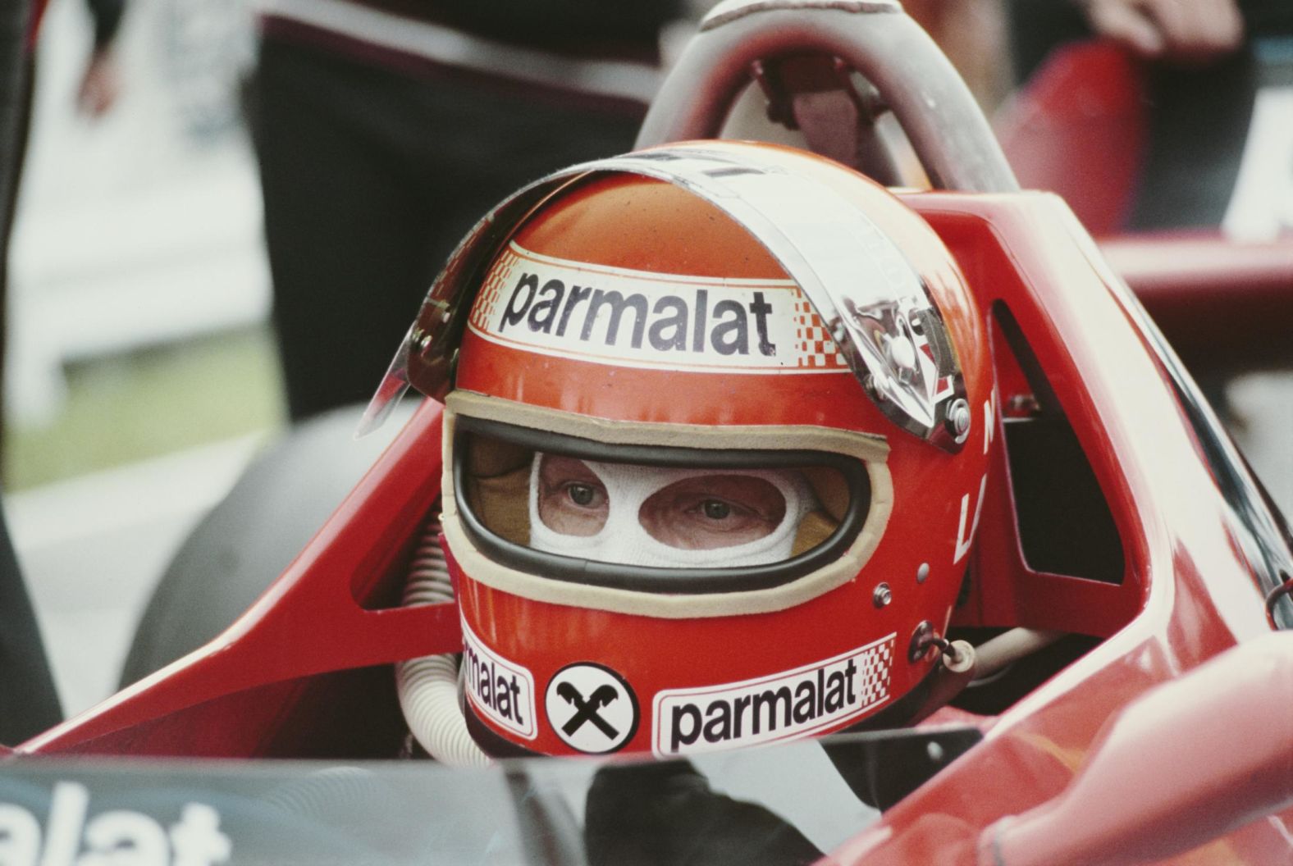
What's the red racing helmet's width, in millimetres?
Approx. 265 mm.
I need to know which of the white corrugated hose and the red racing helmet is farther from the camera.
The white corrugated hose.
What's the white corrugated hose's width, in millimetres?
Approx. 31 mm.
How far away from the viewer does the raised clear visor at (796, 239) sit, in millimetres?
Approx. 989 mm.
